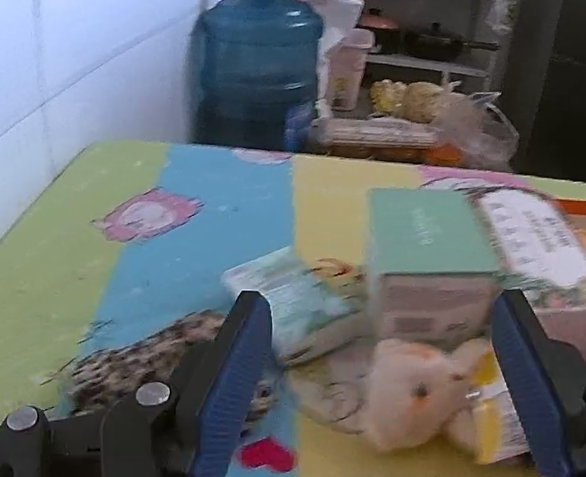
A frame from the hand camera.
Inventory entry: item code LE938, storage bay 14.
So how far away from us is the point at x=498, y=418 in this picture? Reply in plain English.
178 mm.
Is the small plush toy at x=420, y=388 more remote from the camera than the surface at x=395, y=55? (Y/N)
N
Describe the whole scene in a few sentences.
A gripper reaches over a table with a colourful striped cover in green, blue and yellow. On it are a box with a green top, a small soft packet, a pale plush toy and a dark speckled item. Behind the table are a large water jug and shelves with cookware and plastic bags.
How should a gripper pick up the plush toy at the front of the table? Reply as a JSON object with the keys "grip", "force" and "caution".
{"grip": "close the jaws around the body of the toy", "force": "gentle", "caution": "avoid bumping the box right behind it"}
Who's farther from the camera here, the surface at x=448, y=142 or the tissue pack at x=299, y=309? Reply in plain English.
It would be the surface at x=448, y=142.
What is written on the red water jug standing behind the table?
The water jug behind the table is blue, not red, and no writing on it can be read clearly.
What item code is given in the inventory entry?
LE938
